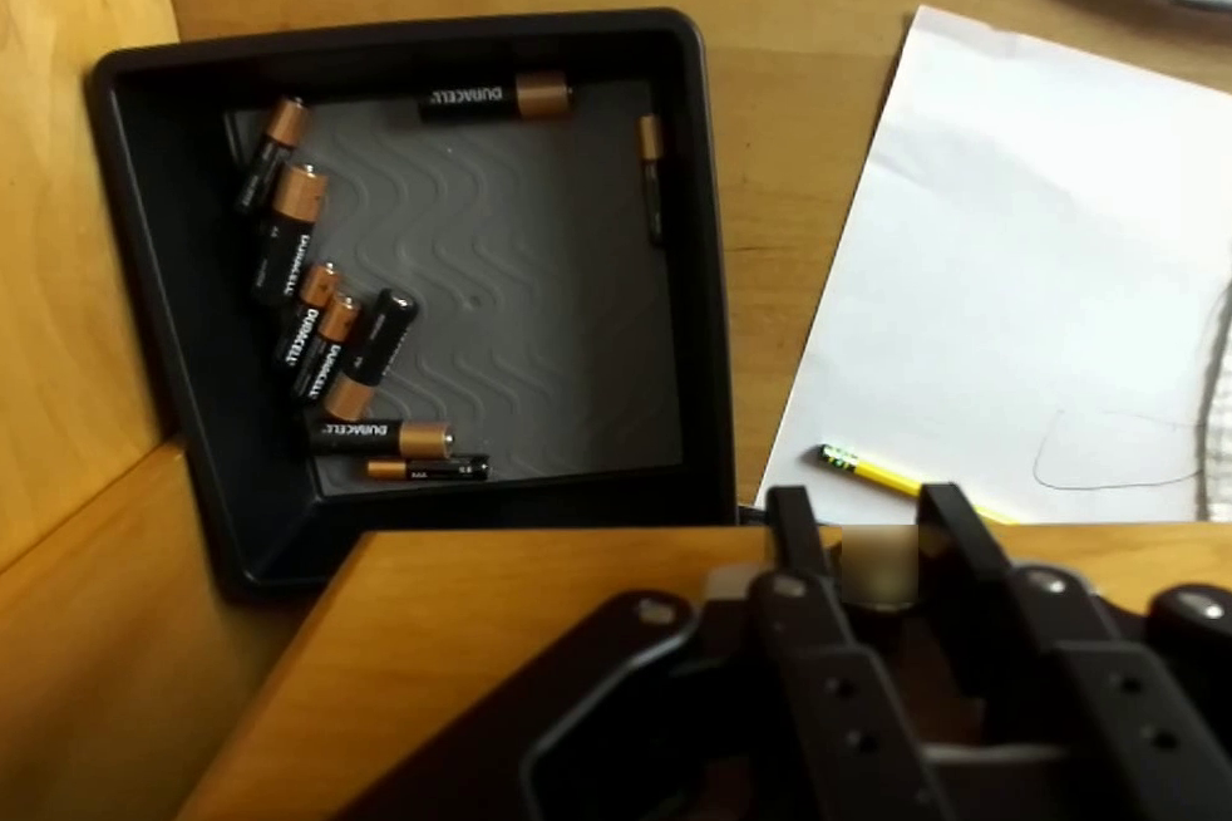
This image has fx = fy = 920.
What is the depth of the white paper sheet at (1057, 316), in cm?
34.7
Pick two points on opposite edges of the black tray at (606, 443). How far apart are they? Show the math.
Actual span ≈ 16.8 cm
Opposite edges: (151, 328), (720, 264)
Span in the image = √((720 − 151)² + (328 − 264)²) = 573 px
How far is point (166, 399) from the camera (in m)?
0.292
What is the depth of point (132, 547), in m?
0.261
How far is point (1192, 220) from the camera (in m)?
0.321
